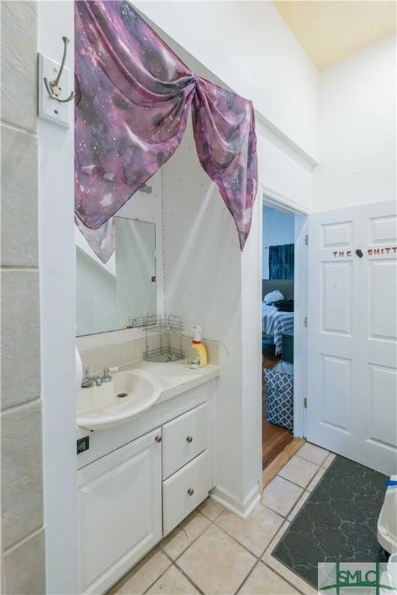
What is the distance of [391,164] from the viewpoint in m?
1.94

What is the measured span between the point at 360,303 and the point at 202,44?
185 centimetres

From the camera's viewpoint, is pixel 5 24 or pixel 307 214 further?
pixel 307 214

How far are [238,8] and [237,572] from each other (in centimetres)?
284

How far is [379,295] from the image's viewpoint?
1.92m

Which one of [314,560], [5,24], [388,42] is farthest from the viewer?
[388,42]

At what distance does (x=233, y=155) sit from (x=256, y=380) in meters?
1.29

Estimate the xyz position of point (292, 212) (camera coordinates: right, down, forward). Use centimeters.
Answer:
(76, -68, 217)

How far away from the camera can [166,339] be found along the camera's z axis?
6.47ft

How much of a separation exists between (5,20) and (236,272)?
1.27 metres

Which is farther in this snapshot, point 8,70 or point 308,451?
point 308,451

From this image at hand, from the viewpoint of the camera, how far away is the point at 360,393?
6.64 ft

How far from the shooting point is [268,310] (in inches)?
180

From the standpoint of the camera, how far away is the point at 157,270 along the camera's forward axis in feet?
6.35

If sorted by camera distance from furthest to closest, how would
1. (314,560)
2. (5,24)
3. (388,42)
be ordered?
(388,42), (314,560), (5,24)

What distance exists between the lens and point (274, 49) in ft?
5.66

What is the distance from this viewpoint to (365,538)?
145 centimetres

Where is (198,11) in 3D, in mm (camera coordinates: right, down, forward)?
(-2, -1270, 1196)

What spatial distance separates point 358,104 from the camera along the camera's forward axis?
2068 millimetres

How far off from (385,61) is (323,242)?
4.30 ft

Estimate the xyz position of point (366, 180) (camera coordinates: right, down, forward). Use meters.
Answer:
(1.27, -0.88, 2.04)

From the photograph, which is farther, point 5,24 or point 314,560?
point 314,560

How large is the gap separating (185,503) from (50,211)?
5.43 feet
